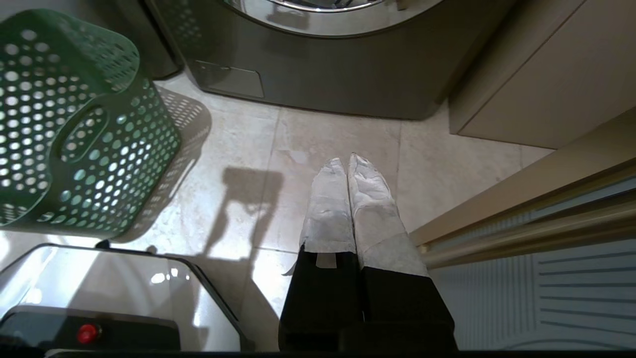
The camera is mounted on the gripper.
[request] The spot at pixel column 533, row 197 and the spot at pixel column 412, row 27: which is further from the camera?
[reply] The farther one is the spot at pixel column 412, row 27.
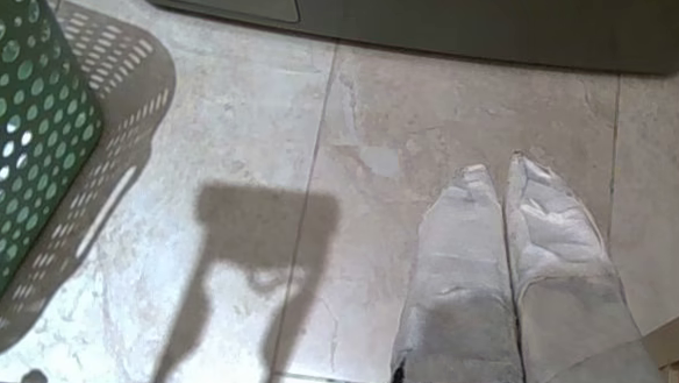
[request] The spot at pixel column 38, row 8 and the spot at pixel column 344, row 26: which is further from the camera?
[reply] The farther one is the spot at pixel column 344, row 26.
